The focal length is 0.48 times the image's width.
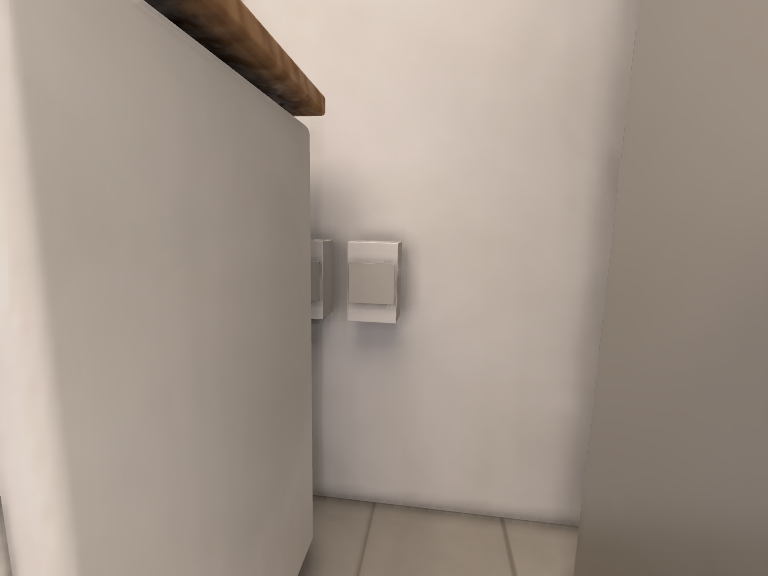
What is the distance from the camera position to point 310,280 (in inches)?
27.34

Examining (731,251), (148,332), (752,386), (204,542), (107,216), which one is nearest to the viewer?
(107,216)

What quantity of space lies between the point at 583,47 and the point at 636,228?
0.414 meters

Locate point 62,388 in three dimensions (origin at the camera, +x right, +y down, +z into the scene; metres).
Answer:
(-0.198, 0.062, 0.236)

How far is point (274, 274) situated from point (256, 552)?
37.8cm

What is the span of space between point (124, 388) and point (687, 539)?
56.1 centimetres

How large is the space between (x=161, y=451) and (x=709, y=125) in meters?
0.616

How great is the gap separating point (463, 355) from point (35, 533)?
72.3 cm

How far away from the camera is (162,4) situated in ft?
1.114

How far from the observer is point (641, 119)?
1.764 ft

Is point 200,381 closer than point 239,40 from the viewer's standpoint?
Yes

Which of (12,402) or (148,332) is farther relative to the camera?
(148,332)

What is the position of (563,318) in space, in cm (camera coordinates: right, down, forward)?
(37.6, 6.4, 80.4)

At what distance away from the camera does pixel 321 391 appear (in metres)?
0.906

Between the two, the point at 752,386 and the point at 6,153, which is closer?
the point at 6,153

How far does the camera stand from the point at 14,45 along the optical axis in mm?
202

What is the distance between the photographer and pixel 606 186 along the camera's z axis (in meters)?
0.755

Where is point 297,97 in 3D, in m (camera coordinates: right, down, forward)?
(-0.131, -0.288, 0.579)

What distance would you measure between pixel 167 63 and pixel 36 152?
147 mm

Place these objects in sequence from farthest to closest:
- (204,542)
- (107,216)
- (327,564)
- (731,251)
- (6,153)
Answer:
(327,564) → (204,542) → (731,251) → (107,216) → (6,153)

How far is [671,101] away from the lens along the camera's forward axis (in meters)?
0.469

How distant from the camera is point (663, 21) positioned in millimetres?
494

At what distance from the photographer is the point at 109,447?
27.3 cm
